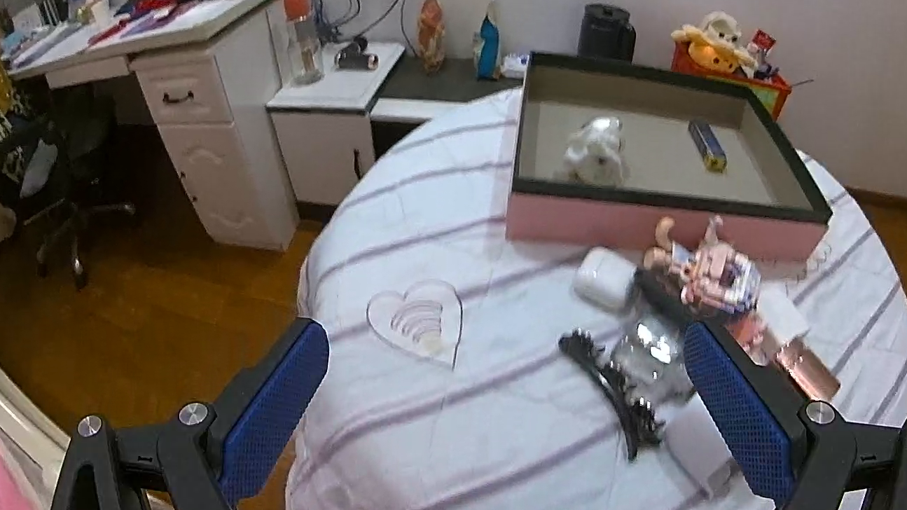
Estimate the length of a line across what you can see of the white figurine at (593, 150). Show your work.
Actual span: about 5.1 cm
Edge pixels: (565, 150), (623, 152)
Apparent span = sqrt((623 - 565)^2 + (152 - 150)^2) = 58 px
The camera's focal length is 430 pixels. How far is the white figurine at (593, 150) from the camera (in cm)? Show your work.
Distance from the camera = focal length * actual span / apparent span = 430 * 5.1 / 58 = 37.8 cm
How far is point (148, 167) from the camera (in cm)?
146.1
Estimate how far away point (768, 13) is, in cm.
109.4
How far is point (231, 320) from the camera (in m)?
1.01
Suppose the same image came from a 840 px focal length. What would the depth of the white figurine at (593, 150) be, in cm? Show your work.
Distance from the camera = focal length * actual span / apparent span = 840 * 5.1 / 58 = 73.9 cm
